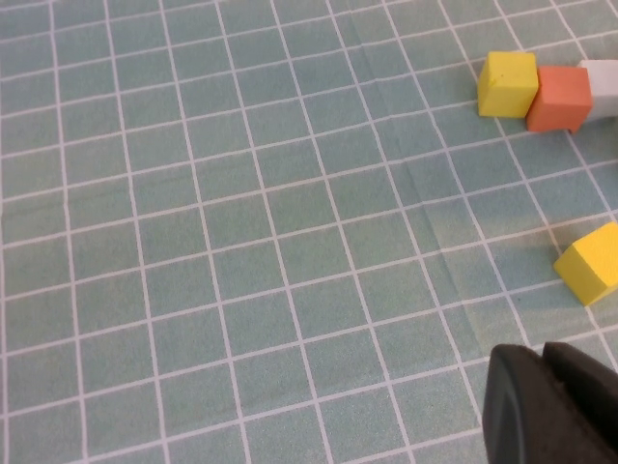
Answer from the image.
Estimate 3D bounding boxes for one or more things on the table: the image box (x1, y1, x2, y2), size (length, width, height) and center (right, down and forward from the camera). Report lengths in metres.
1. red cube: [526, 66, 593, 132]; [0.039, 0.034, 0.038]; [0.187, -0.097, 0.451] m
2. yellow cube: [478, 51, 539, 118]; [0.038, 0.035, 0.038]; [0.150, -0.111, 0.459] m

